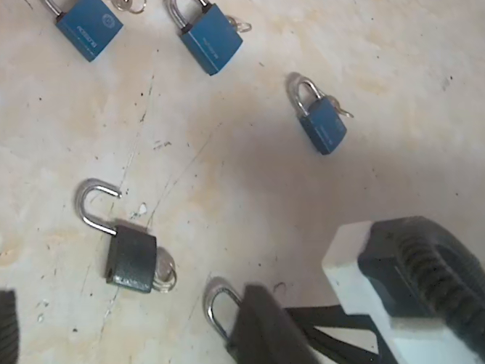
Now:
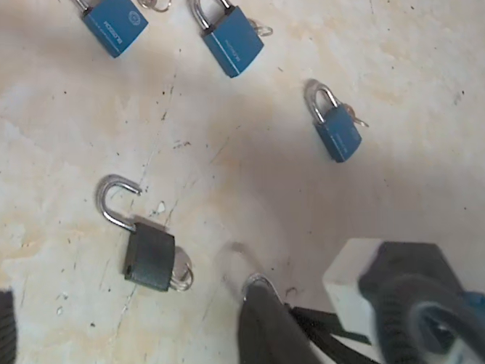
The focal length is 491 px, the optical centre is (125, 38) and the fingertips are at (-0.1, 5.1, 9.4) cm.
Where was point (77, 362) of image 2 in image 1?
out of view
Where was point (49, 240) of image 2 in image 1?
[28, 248]
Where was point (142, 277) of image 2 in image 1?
[124, 280]
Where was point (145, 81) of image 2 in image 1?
[122, 84]
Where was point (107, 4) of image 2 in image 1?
[81, 9]
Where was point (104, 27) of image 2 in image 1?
[77, 31]
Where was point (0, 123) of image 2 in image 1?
out of view
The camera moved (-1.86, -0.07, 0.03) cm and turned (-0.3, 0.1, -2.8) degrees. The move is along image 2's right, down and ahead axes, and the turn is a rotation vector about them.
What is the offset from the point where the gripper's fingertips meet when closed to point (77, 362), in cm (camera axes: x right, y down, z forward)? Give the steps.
In image 1: out of view, so can't triangulate
Depth ≈ 27.4 cm
Right of the camera ≈ -2.7 cm
Down from the camera ≈ 16.9 cm
From the fingertips = (right, down, depth) - fingertips = (-2.7, 16.9, 27.4) - (-0.1, 5.1, 9.4) = (-2.6, 11.8, 18.0) cm
Between the fingers? no
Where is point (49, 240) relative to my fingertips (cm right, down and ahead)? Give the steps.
In image 1: (28, 248)
Lens distortion: small
Corrected for the turn = (28, 248) rotated by (0.3, -0.1, 2.8) degrees = (17, 240)
Shift in x = 17 - 49 = -32 px
Pixels from centre = 17 - 125 = -108 px
Depth = (focal length × move right - pixels from centre × move ahead) / shift = (491 × (-1.86) - (-108) × 0.03) / (-32) = (-913.26 - (-3.24)) / (-32) = -910.02 / (-32) = 28.4 cm
Right of the camera ≈ -4.4 cm
Down from the camera ≈ 10.9 cm
From the fingertips = (right, down, depth) - fingertips = (-4.4, 10.9, 28.4) - (-0.1, 5.1, 9.4) = (-4.3, 5.8, 19.0) cm
Between the fingers? no
